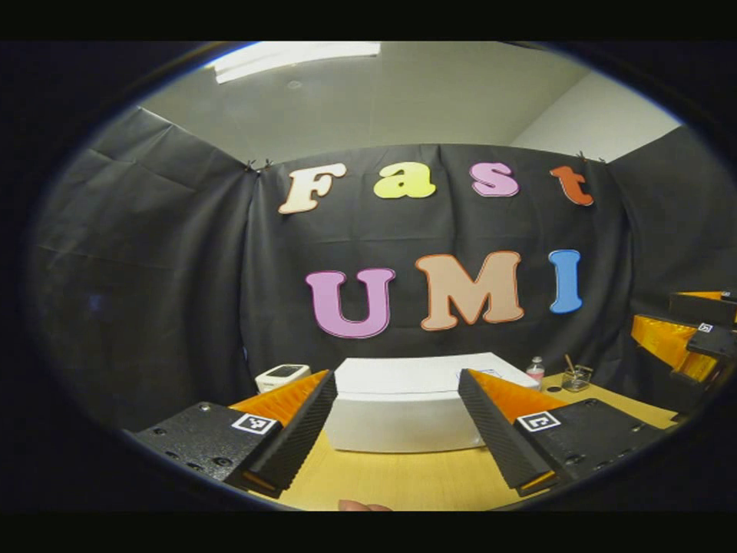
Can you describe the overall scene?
A fisheye camera looks between two black and orange gripper jaws at a light wooden table with a white box-like object on it. Behind the table hangs a black backdrop with colorful letters spelling "Fast UMI". Part of another black and orange device shows at the right, and a ceiling light is on above.
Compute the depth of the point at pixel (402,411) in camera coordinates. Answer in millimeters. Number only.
352
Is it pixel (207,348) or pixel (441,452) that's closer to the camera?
pixel (441,452)
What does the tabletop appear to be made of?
It appears to be made of light-colored wood or a wood-look laminate.
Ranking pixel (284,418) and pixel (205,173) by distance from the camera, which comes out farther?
pixel (205,173)
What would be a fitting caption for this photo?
A gripper's-eye view of a tabletop in front of a dark backdrop with colorful lettering.
